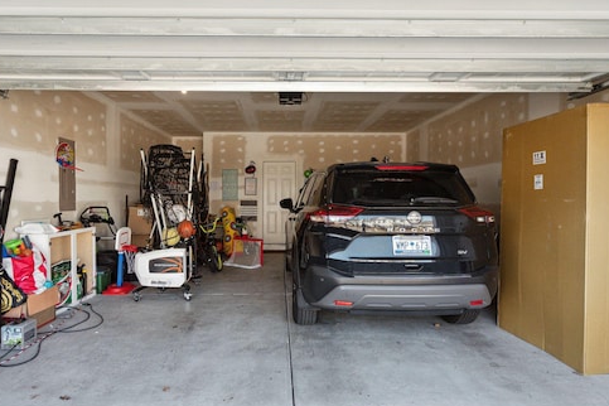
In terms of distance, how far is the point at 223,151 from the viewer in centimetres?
836

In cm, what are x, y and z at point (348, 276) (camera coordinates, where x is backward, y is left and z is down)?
(-262, -32, 54)

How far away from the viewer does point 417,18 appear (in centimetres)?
216

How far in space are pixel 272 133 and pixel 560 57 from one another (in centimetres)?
620

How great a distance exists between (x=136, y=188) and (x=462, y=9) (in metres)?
6.45

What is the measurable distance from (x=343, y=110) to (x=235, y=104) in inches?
73.8

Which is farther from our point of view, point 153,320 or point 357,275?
point 153,320

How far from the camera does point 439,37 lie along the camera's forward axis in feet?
7.92

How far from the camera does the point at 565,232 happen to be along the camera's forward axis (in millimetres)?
2792

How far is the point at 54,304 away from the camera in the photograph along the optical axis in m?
3.42

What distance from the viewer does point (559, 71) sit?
9.78 ft

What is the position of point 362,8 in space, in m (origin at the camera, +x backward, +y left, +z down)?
(-2.05, -0.32, -1.10)

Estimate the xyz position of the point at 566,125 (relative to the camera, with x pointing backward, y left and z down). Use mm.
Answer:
(-2788, -1953, -577)

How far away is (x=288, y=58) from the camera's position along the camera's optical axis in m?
2.79

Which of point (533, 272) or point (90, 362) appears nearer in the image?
point (90, 362)

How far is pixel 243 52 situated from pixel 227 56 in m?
0.15

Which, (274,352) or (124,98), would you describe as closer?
(274,352)

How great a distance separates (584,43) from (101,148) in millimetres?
5869

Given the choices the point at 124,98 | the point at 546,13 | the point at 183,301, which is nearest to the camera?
the point at 546,13

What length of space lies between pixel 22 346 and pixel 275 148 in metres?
6.43

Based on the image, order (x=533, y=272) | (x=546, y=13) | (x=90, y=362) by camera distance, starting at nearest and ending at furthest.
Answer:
(x=546, y=13)
(x=90, y=362)
(x=533, y=272)

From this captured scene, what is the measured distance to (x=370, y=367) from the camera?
259 cm

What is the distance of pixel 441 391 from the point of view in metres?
2.29
